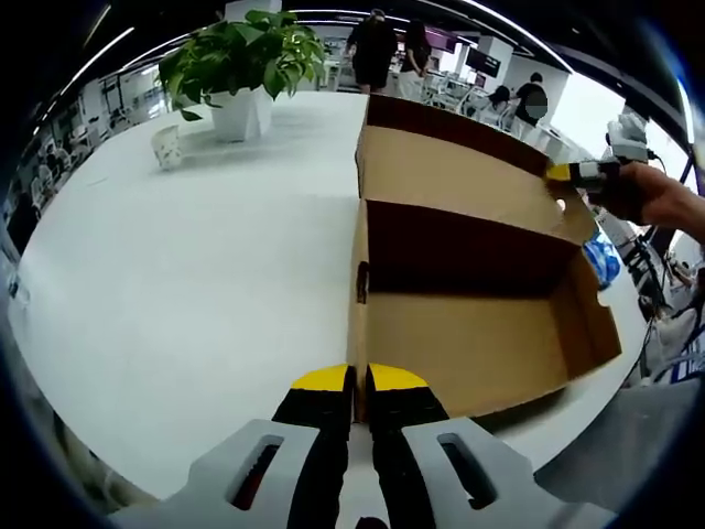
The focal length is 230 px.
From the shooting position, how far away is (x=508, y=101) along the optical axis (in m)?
2.015

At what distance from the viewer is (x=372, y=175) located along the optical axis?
210mm

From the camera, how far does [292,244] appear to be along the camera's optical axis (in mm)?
254

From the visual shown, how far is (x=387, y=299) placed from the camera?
0.671 ft

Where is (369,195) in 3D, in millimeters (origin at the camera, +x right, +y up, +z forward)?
(7, 59, 198)

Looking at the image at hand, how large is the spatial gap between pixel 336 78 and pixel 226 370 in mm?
3200

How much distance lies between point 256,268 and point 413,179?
0.608 feet

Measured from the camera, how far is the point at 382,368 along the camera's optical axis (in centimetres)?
9.9

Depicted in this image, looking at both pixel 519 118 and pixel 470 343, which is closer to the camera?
pixel 470 343

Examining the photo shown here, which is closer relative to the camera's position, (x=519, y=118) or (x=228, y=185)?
(x=228, y=185)

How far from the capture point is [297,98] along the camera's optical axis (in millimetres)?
684

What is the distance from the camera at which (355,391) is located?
98 millimetres

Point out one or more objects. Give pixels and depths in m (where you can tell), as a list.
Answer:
- small white cup (169, 147)
- white pot (241, 115): 0.359 m
- brown shoe box (474, 298): 0.214 m
- big white table (198, 274): 0.211 m

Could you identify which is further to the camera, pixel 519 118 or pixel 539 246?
pixel 519 118

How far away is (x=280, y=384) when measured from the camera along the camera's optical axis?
0.164m

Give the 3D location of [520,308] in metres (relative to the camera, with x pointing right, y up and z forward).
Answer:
(0.179, -0.051, 0.214)

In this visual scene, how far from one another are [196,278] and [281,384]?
148 millimetres

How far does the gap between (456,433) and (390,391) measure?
3.4 centimetres
